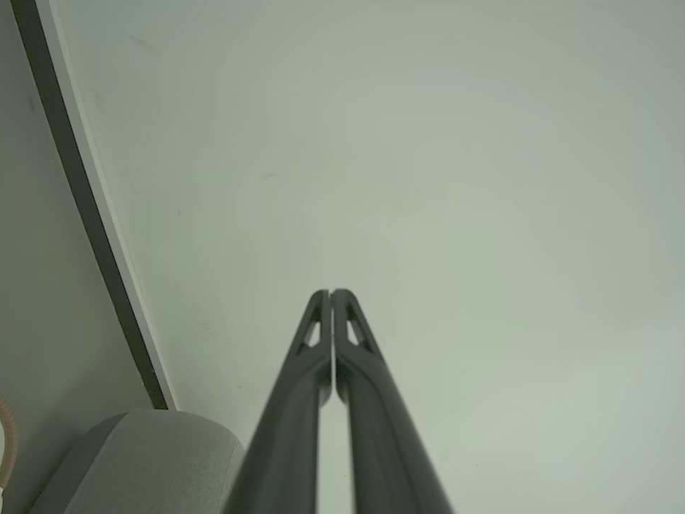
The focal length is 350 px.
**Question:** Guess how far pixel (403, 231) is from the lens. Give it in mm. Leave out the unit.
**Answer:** 669

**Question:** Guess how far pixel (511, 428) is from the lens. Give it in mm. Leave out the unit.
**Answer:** 936

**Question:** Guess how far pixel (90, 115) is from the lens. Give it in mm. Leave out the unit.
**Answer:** 560

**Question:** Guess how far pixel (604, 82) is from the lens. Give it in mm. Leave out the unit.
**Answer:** 555

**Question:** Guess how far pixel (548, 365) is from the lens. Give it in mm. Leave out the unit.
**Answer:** 828

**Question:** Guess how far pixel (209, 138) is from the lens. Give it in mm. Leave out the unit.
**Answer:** 583

